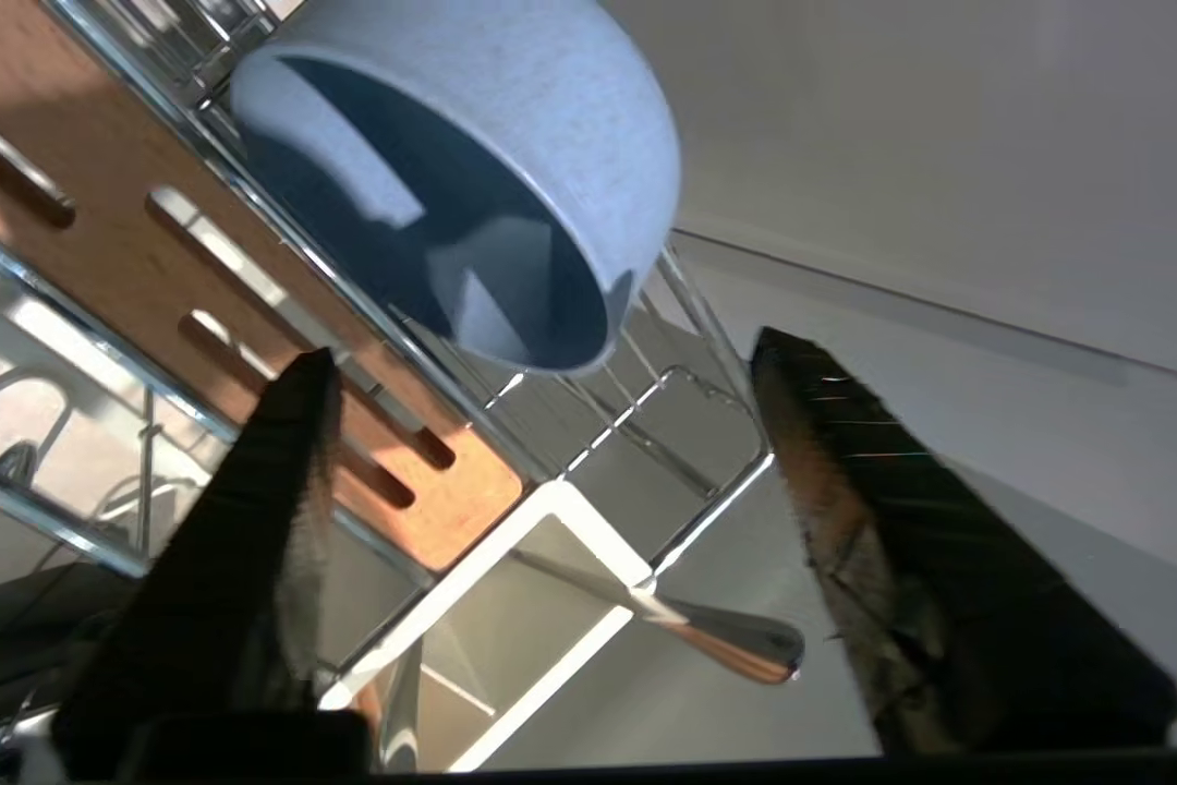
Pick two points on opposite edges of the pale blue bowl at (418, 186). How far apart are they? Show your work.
True size: about 9.6 cm
Edge pixels: (263, 186), (679, 186)
Size in the image = 679 - 263 = 416 px
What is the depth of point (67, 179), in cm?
14.9
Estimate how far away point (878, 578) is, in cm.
8.1
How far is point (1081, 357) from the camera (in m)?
0.249
